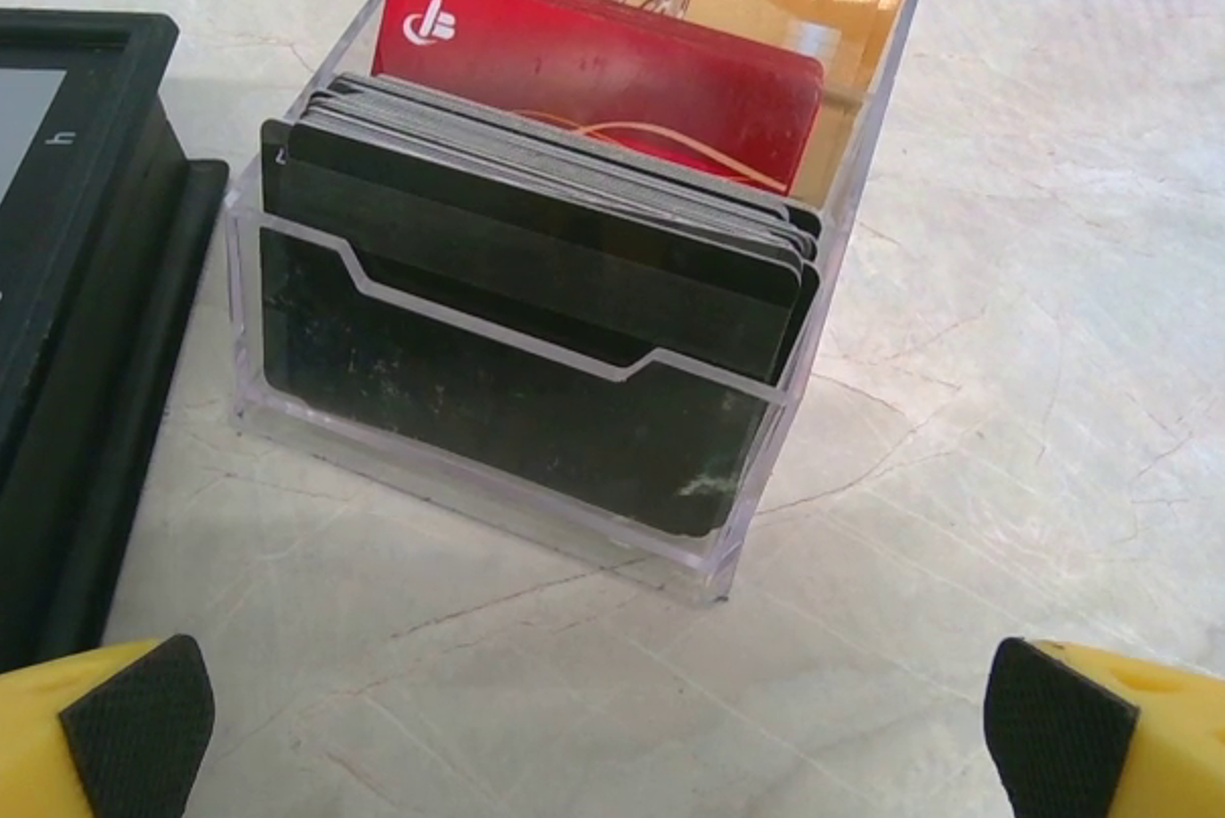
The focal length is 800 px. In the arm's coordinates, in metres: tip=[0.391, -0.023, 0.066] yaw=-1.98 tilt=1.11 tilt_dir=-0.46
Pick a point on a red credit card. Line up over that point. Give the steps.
Red credit card: pixel (716, 102)
Going straight down, the gripper lands at: (568, 777)
Error right in the picture ≈ 0.022 m
Error up in the picture ≈ 0.102 m
Picture right, in the arm's axes = (cos(yaw), sin(yaw)) = (cos(-1.98), sin(-1.98)) = (-0.398, -0.917)
Picture up, in the arm's axes = (-sin(yaw), cos(yaw)) = (0.917, -0.398)
Move = error right · picture right + error up · picture up = 0.022 · (-0.398, -0.917) + 0.102 · (0.917, -0.398) = (0.085, -0.061) m
Goal = tip + move = (0.391, -0.023) + (0.085, -0.061) = (0.476, -0.084) m
Length of the move = √(0.085² + (-0.061)²) = 0.105 m
Already lined up (within 0.02 m)? 0.105 ≥ 0.02, so no
